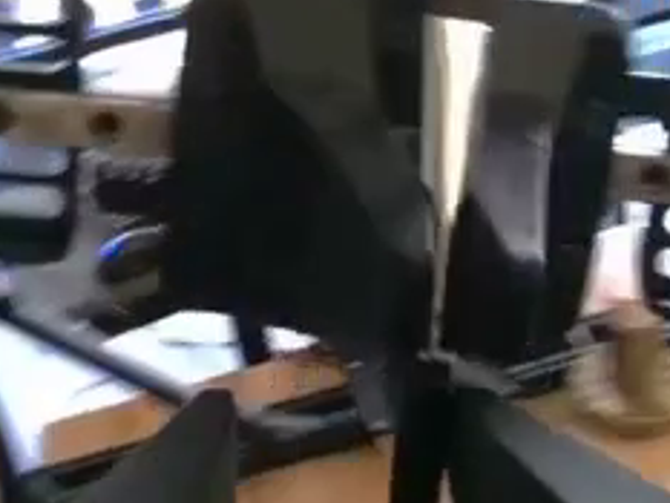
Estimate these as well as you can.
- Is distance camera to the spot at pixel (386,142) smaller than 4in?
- Nope.
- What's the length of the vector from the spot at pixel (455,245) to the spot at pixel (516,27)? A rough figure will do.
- 2in.
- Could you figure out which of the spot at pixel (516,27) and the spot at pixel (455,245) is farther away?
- The spot at pixel (516,27).
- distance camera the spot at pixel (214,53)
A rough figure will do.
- 6in.
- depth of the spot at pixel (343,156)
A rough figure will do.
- 5in.
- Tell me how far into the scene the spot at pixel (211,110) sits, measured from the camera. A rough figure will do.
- 6in.
